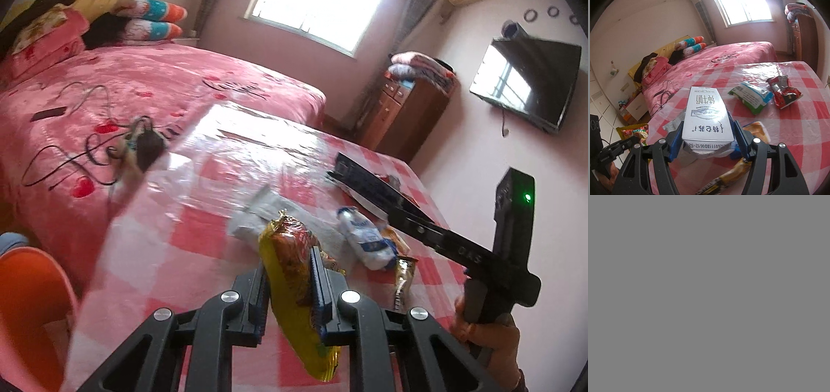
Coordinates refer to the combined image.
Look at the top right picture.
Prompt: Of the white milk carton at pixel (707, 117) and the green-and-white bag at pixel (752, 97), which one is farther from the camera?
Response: The green-and-white bag

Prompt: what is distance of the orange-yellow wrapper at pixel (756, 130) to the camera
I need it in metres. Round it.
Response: Approximately 0.14m

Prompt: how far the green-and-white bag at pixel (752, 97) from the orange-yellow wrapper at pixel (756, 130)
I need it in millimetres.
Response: Approximately 79mm

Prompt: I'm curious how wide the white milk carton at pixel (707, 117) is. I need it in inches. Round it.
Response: Approximately 2in

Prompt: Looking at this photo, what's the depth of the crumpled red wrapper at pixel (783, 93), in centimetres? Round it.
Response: Approximately 17cm

